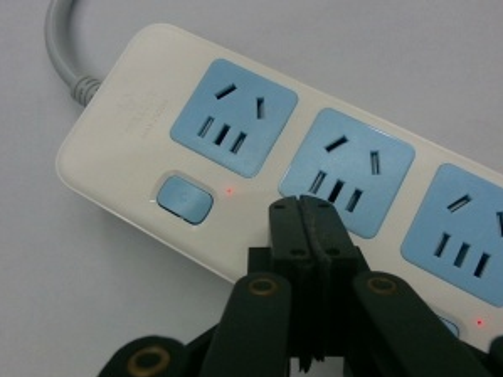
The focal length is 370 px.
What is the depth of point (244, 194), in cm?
12.0
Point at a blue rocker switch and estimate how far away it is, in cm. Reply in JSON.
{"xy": [184, 197], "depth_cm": 12.1}
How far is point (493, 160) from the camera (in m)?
0.146
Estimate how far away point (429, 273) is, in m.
0.111
